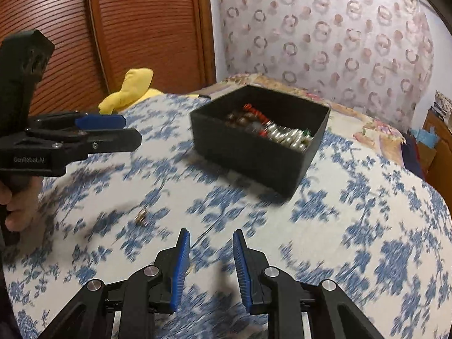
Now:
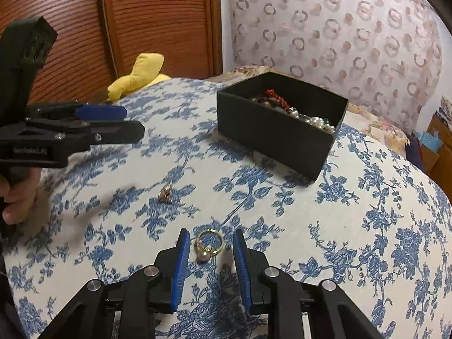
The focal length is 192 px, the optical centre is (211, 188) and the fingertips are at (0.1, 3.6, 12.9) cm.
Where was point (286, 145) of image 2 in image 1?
[258, 164]
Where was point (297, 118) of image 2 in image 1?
[269, 137]
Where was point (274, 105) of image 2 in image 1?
[251, 121]
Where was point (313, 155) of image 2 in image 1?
[287, 173]
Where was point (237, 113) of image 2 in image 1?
[210, 134]
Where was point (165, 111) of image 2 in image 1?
[148, 131]
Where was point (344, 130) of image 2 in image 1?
[329, 139]
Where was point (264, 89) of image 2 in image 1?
[242, 103]
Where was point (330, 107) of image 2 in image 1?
[310, 119]
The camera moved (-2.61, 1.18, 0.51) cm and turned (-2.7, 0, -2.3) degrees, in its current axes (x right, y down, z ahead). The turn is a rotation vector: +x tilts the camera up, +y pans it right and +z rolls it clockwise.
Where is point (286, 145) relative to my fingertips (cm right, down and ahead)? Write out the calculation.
In image 1: (258, 164)
Lens distortion: too large to triangulate
Depth ≈ 17.1 cm
Right of the camera ≈ 7.2 cm
Down from the camera ≈ -4.1 cm
From the fingertips = (right, down, depth) - fingertips = (7.2, -4.1, 17.1) - (0.1, 3.6, 12.9) = (7.1, -7.7, 4.2) cm
Is that point where the fingertips would close? no
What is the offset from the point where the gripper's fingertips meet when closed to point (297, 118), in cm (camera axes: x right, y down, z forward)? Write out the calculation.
In image 1: (269, 137)
Lens distortion: too large to triangulate
Depth ≈ 14.4 cm
Right of the camera ≈ 7.4 cm
Down from the camera ≈ -6.0 cm
From the fingertips = (right, down, depth) - fingertips = (7.4, -6.0, 14.4) - (0.1, 3.6, 12.9) = (7.3, -9.6, 1.5) cm
Is that point where the fingertips would close? no
